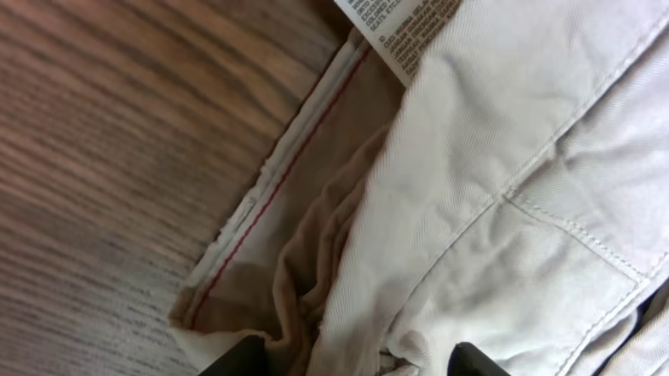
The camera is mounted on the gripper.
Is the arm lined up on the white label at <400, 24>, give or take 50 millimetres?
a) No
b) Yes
a
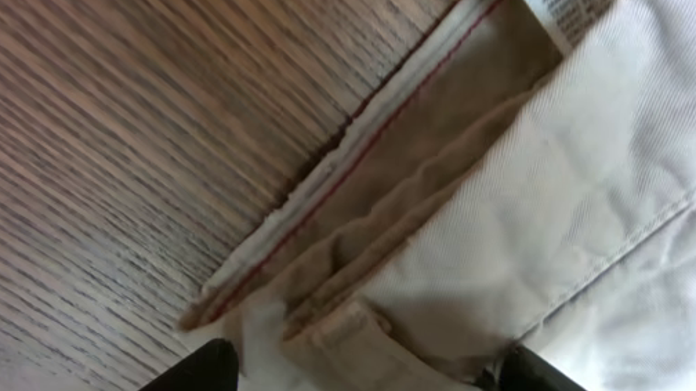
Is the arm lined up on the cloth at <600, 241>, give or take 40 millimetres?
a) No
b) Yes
a
